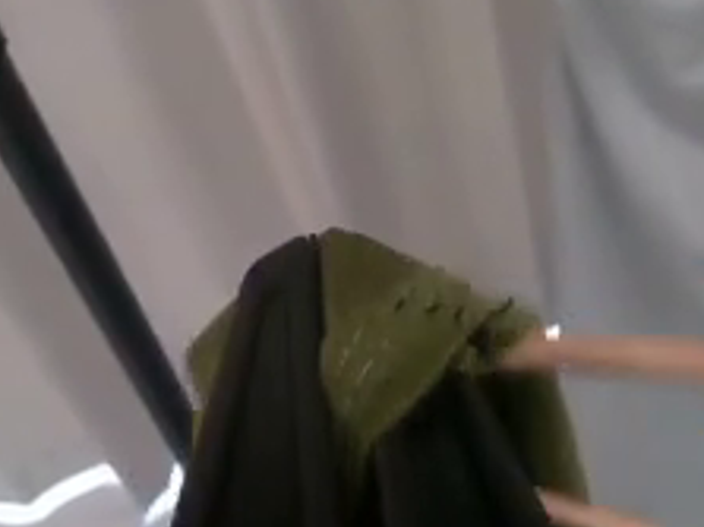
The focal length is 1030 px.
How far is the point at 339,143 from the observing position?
1.23 meters

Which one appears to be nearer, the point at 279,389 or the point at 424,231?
the point at 279,389

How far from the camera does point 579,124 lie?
62.9 cm

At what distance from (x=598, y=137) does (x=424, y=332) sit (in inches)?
21.89

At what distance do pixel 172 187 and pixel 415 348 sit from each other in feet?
3.87

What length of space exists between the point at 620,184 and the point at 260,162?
2.209ft

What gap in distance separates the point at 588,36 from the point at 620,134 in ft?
0.19

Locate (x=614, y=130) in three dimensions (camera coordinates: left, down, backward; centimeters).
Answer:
(-14.5, -7.4, -60.7)

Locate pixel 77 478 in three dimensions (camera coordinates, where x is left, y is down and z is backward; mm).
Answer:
(421, 328, -1522)

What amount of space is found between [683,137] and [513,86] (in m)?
0.69

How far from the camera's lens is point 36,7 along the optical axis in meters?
1.04

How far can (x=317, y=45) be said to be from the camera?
1134mm

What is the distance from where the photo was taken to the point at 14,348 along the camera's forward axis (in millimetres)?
1291

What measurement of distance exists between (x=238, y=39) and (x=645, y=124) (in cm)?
62.3

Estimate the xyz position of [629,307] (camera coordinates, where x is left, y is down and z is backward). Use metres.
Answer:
(-0.178, 0.030, -0.699)

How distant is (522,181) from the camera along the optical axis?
4.485 ft

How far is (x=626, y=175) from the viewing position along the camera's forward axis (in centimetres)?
62.3

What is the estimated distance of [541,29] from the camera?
1202 mm

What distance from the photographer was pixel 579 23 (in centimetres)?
58.4
